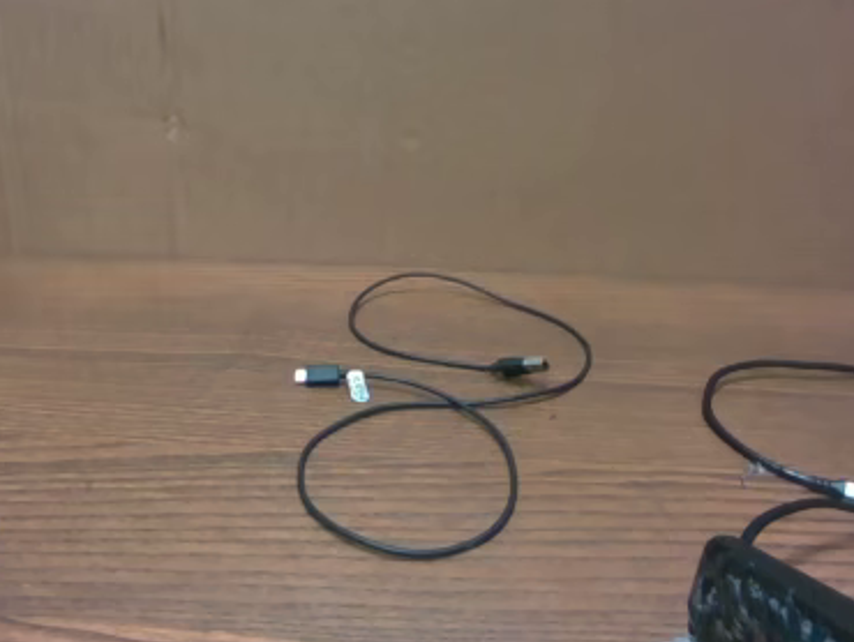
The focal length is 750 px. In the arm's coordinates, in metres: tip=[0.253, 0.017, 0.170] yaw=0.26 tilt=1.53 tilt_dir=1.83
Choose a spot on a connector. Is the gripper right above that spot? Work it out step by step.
Connector: pixel (508, 368)
Spot straight below the gripper: below the picture
Error right in the picture: about 0.111 m
Error up in the picture: about 0.332 m
Picture right, in the arm's axes = (cos(yaw), sin(yaw)) = (cos(0.26), sin(0.26)) = (0.966, 0.257)
Picture up, in the arm's axes = (-sin(yaw), cos(yaw)) = (-0.257, 0.966)
Move = error right * picture right + error up * picture up = 0.111 * (0.966, 0.257) + 0.332 * (-0.257, 0.966) = (0.022, 0.349) m
Goal = tip + move = (0.253, 0.017) + (0.022, 0.349) = (0.275, 0.366) m
Length of the move = sqrt(0.022^2 + 0.349^2) = 0.350 m
Lined up (within 0.02 m)? 0.350 >= 0.02, so no
